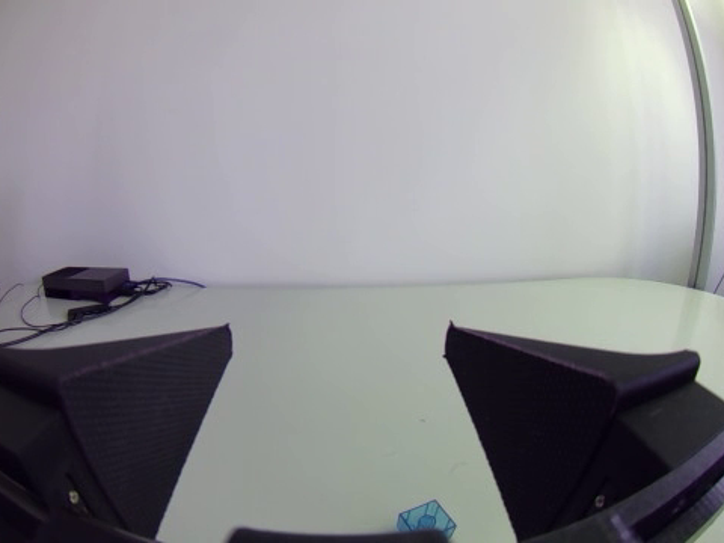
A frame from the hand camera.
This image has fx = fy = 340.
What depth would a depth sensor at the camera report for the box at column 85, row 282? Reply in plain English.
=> The range from the camera to the box at column 85, row 282 is 23.6 in.
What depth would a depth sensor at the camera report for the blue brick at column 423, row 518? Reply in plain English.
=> The range from the camera to the blue brick at column 423, row 518 is 7.9 in.
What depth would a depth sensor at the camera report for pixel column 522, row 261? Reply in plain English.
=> The range from the camera to pixel column 522, row 261 is 33.1 in.
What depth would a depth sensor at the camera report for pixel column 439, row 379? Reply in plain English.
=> The range from the camera to pixel column 439, row 379 is 16.7 in.
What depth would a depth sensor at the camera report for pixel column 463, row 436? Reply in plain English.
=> The range from the camera to pixel column 463, row 436 is 12.4 in.
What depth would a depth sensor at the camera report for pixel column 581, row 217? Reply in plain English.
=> The range from the camera to pixel column 581, row 217 is 32.5 in.
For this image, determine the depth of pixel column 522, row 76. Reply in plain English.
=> The photo places pixel column 522, row 76 at a depth of 28.0 in.
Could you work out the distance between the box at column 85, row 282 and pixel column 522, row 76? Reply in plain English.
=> Between the box at column 85, row 282 and pixel column 522, row 76, the distance is 46.8 in.
